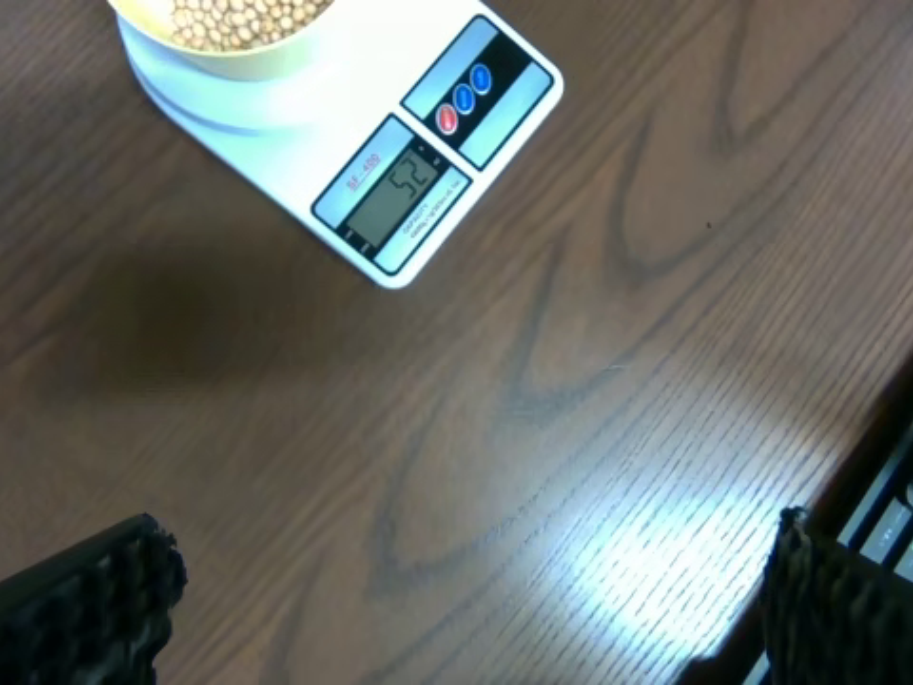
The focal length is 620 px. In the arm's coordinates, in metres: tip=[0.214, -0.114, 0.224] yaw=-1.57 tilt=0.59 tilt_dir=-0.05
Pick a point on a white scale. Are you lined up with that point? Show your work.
White scale: at (377, 139)
Going straight down, the gripper lands at: (459, 465)
Gap right in the picture ≈ -0.045 m
Gap up in the picture ≈ 0.167 m
Picture right, in the arm's axes = (cos(yaw), sin(yaw)) = (cos(-1.57), sin(-1.57)) = (0.001, -1.000)
Picture up, in the arm's axes = (-sin(yaw), cos(yaw)) = (1.000, 0.001)
Move = gap right × picture right + gap up × picture up = -0.045 × (0.001, -1.000) + 0.167 × (1.000, 0.001) = (0.167, 0.045) m
New position = tip + move = (0.214, -0.114) + (0.167, 0.045) = (0.381, -0.069) m
Distance to move = √(0.167² + 0.045²) = 0.173 m
Lined up (within 0.02 m)? 0.173 ≥ 0.02, so no
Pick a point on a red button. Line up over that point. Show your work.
Red button: at (447, 117)
Going straight down, the gripper lands at: (459, 465)
Gap right in the picture ≈ -0.009 m
Gap up in the picture ≈ 0.182 m
Picture right, in the arm's axes = (cos(yaw), sin(yaw)) = (cos(-1.57), sin(-1.57)) = (0.001, -1.000)
Picture up, in the arm's axes = (-sin(yaw), cos(yaw)) = (1.000, 0.001)
Move = gap right × picture right + gap up × picture up = -0.009 × (0.001, -1.000) + 0.182 × (1.000, 0.001) = (0.182, 0.009) m
New position = tip + move = (0.214, -0.114) + (0.182, 0.009) = (0.396, -0.105) m
Distance to move = √(0.182² + 0.009²) = 0.182 m
Lined up already (within 0.02 m)? 0.182 ≥ 0.02, so no
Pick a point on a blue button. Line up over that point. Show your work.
Blue button: at (482, 77)
Going straight down, the gripper lands at: (459, 465)
Gap right in the picture ≈ 0.009 m
Gap up in the picture ≈ 0.205 m
Picture right, in the arm's axes = (cos(yaw), sin(yaw)) = (cos(-1.57), sin(-1.57)) = (0.001, -1.000)
Picture up, in the arm's axes = (-sin(yaw), cos(yaw)) = (1.000, 0.001)
Move = gap right × picture right + gap up × picture up = 0.009 × (0.001, -1.000) + 0.205 × (1.000, 0.001) = (0.205, -0.009) m
New position = tip + move = (0.214, -0.114) + (0.205, -0.009) = (0.419, -0.123) m
Distance to move = √(0.205² + (-0.009)²) = 0.205 m
Lined up already (within 0.02 m)? 0.205 ≥ 0.02, so no
